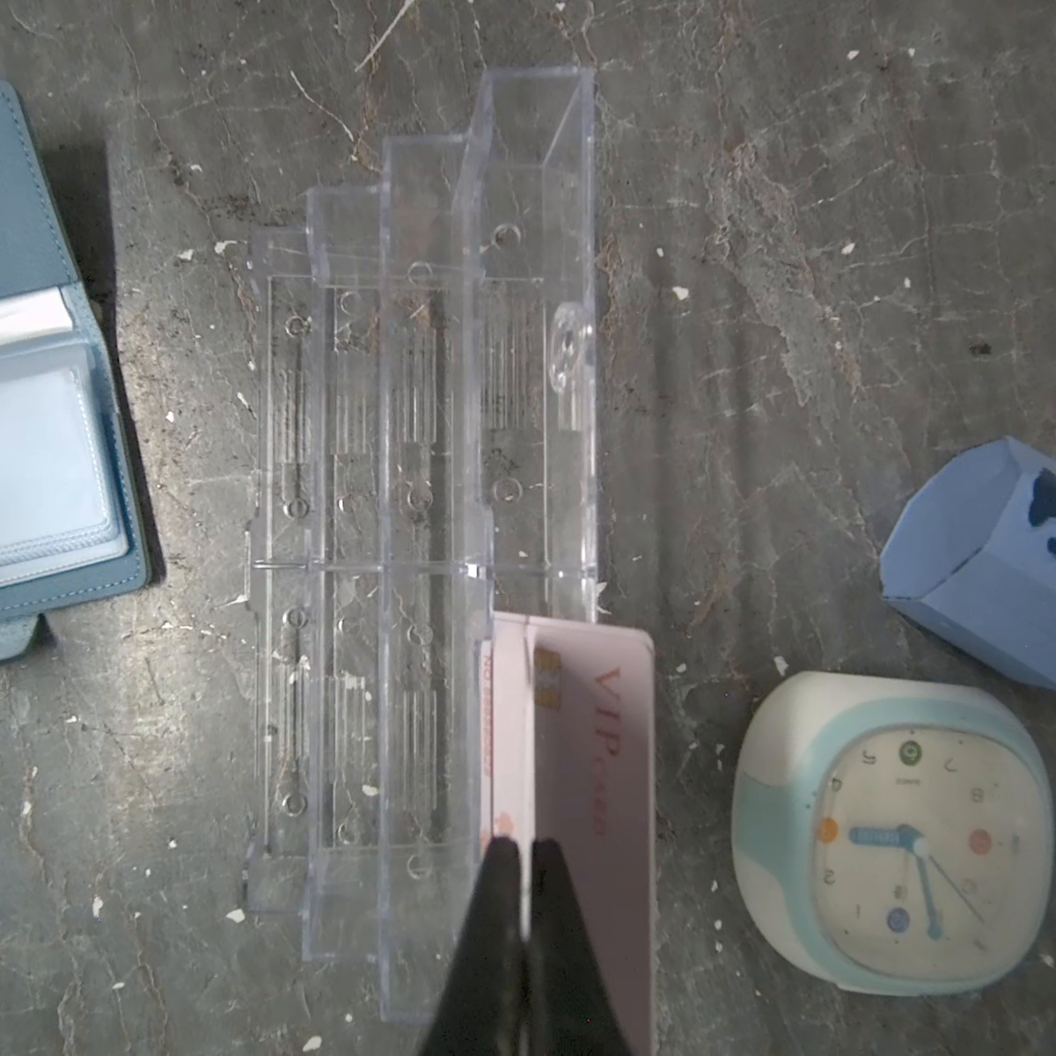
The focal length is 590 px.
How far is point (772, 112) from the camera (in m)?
0.23
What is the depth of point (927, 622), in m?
0.20
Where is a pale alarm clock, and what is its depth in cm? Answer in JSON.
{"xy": [891, 804], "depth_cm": 19.7}
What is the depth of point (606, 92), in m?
0.23
